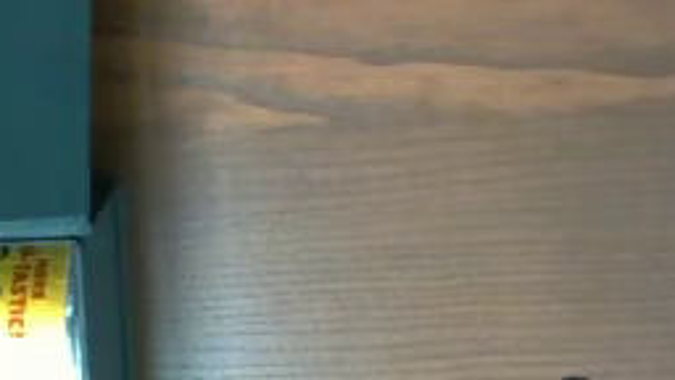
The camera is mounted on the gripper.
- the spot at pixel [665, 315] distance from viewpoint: 0.34 m.
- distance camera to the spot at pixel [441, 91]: 0.31 m.
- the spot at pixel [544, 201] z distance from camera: 0.32 m.
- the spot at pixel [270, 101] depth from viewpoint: 0.30 m.
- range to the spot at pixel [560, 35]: 0.31 m.
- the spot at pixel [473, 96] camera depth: 0.31 m.
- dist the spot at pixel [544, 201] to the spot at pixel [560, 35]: 0.06 m.
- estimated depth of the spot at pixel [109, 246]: 0.28 m.
